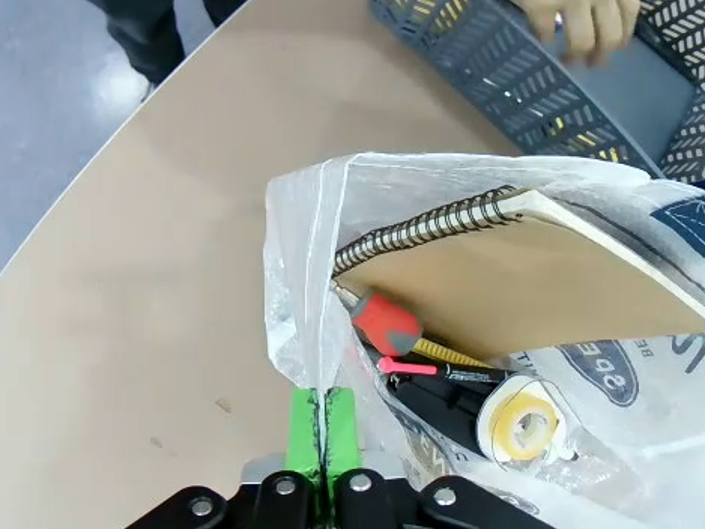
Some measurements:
Q: Is the point at (256,232) less than 200 mm from the camera? Write 1 for yes and 0 for no.
A: 0
Q: How far off is the point at (611,23) from whoever took this picture (mm)?
A: 282 mm, roughly.
Q: Depth estimate for the point at (66,226), please. I need it in mm.
A: Maybe 356 mm.
Q: What distance is the point at (57,0) from the camera at (mm)?
A: 1172 mm or so.
